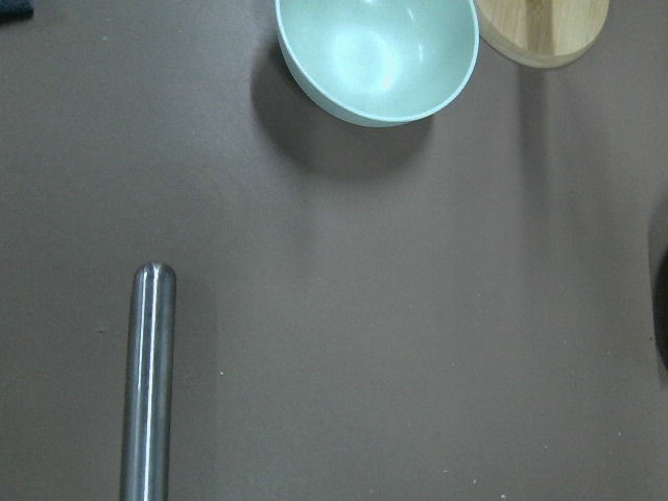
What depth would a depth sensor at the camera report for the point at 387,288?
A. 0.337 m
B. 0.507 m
A.
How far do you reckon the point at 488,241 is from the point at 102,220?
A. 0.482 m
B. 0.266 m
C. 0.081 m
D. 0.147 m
B.
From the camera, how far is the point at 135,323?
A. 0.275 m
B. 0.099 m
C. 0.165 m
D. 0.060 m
A.
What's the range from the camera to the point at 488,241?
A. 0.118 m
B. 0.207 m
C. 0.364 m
C.
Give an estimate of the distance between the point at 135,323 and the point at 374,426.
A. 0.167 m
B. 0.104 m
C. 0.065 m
A.
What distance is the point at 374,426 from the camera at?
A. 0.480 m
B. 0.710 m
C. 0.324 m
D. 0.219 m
C.
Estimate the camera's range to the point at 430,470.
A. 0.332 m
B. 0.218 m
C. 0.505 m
A.
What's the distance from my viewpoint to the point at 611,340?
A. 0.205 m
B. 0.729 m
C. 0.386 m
C.
